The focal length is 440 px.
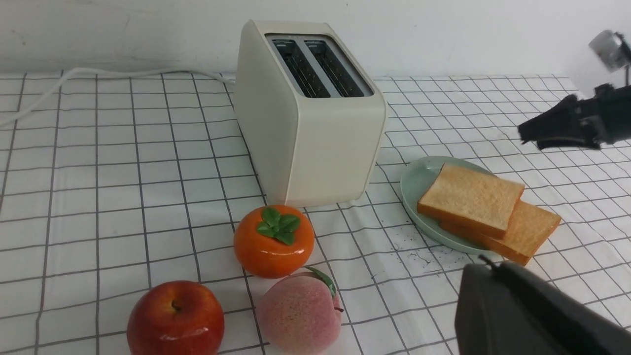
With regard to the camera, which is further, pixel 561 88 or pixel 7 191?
pixel 561 88

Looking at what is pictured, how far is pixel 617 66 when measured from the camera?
0.486 meters

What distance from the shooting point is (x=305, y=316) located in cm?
39.2

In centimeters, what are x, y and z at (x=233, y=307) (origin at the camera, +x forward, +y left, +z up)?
(45.3, 8.6, -12.6)

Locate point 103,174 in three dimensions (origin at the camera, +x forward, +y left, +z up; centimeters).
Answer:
(56.2, 27.0, 1.1)

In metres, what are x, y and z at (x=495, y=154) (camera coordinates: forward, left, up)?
(0.779, -0.309, 0.051)

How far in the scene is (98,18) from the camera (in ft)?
2.172

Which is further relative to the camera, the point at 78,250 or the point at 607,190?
the point at 607,190

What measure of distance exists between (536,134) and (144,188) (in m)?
0.485

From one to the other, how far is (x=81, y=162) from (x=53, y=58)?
8.73 inches

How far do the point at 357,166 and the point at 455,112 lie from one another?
0.419 meters

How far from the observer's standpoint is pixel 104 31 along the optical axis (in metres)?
0.677

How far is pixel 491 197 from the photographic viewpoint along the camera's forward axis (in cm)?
59.2

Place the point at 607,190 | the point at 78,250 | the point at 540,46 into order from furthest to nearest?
the point at 540,46 → the point at 607,190 → the point at 78,250

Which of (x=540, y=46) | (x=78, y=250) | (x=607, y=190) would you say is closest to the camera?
(x=78, y=250)

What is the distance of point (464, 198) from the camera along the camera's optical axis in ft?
1.957

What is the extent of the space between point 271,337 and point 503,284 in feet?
1.068

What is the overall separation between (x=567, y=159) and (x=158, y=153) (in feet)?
2.308

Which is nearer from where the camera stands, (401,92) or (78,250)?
(78,250)

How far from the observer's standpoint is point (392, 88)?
0.886 metres

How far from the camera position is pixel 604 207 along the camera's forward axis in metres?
0.724

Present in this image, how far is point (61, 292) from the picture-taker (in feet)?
1.432

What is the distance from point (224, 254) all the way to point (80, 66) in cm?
42.5
